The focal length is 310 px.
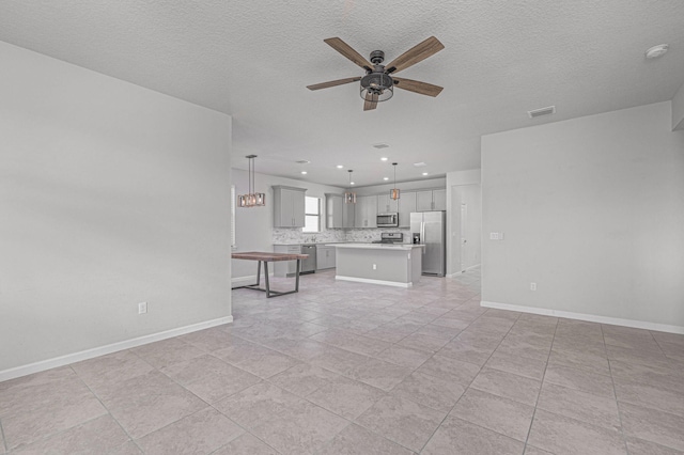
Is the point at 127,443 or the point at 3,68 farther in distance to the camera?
the point at 3,68

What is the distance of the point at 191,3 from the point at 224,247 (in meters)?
2.70

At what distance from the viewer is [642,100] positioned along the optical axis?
12.1 ft

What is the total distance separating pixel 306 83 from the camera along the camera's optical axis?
324 centimetres

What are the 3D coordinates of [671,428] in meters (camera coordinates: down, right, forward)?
(1.23, 2.02, 1.93)

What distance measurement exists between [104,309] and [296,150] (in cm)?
385

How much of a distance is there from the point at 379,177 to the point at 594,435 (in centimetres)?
757

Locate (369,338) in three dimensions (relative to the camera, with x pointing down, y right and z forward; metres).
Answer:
(1.24, 0.31, 3.53)

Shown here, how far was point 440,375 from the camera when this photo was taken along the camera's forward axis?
2.62 meters

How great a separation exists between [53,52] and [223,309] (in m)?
3.06

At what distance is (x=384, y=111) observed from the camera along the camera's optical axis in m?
4.02

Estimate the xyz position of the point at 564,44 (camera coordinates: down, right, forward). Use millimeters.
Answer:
(-1485, 1805, 2549)

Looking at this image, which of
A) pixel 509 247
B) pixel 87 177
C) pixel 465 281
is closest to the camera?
pixel 87 177

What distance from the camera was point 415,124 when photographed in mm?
4484

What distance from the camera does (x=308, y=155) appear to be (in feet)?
20.5

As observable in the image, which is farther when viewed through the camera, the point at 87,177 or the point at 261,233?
the point at 261,233

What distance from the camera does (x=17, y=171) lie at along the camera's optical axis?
262 centimetres

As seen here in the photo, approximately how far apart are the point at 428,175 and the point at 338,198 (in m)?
3.03

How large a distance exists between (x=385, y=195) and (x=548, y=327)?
21.0 feet

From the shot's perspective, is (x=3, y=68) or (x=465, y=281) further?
(x=465, y=281)

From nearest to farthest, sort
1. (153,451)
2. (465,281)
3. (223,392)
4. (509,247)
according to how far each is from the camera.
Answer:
(153,451) < (223,392) < (509,247) < (465,281)

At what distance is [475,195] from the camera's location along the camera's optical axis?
9984mm

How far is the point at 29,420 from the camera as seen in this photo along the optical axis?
2012 millimetres
